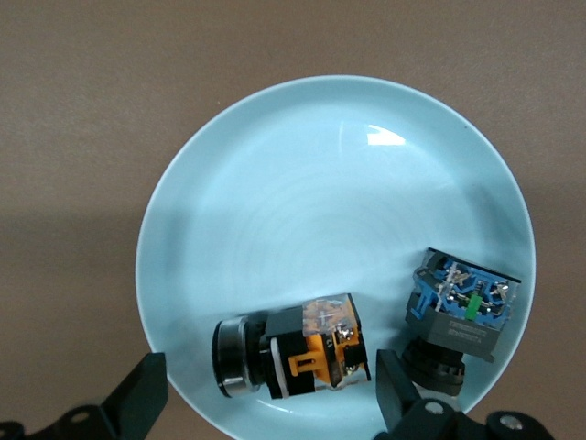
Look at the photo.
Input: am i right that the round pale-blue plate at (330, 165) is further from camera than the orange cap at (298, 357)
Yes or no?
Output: yes
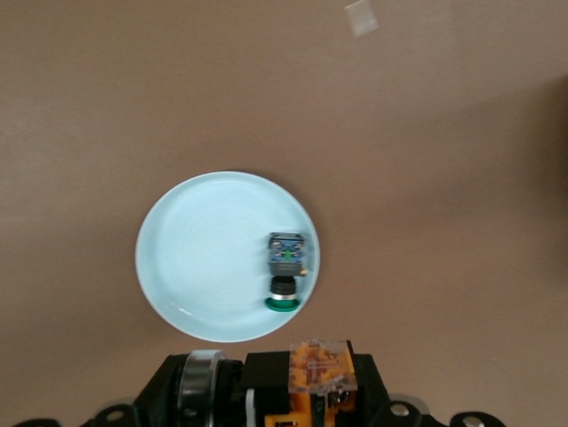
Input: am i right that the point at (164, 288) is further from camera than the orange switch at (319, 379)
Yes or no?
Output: yes
